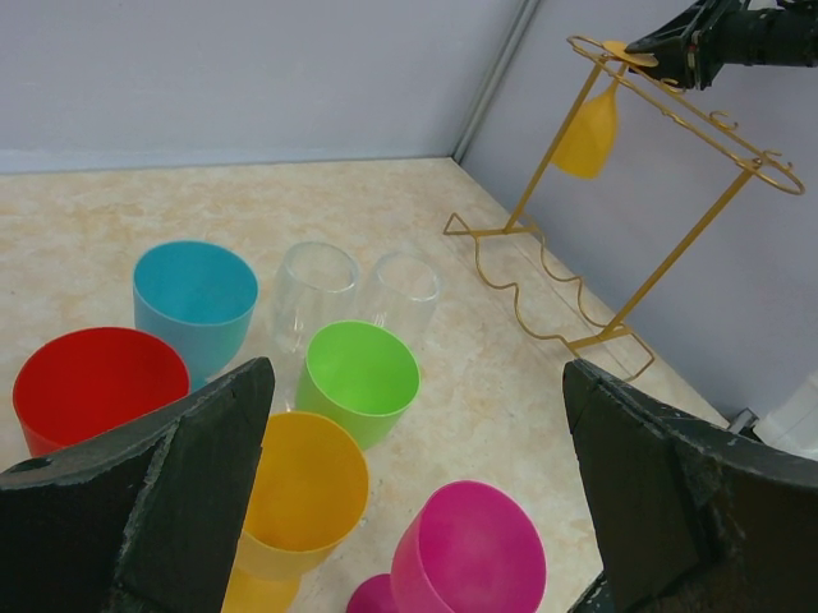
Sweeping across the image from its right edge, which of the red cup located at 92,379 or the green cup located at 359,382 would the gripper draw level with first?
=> The green cup.
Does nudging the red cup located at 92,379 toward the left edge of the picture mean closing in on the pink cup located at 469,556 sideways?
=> No.
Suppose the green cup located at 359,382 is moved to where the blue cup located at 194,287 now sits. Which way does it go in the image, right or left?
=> Left.
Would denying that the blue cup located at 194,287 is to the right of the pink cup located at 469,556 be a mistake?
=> No.
